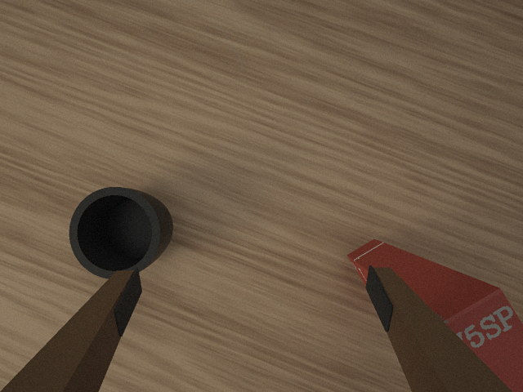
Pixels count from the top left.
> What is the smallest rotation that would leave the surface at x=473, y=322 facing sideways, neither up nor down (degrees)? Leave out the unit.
90
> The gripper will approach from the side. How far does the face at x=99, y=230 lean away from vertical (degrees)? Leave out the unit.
7
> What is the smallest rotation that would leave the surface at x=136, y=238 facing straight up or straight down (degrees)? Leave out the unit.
0
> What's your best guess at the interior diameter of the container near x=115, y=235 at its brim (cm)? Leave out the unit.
4.2
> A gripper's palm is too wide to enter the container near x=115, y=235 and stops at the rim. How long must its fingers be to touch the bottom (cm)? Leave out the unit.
3.0
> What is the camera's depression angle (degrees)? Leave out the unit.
88
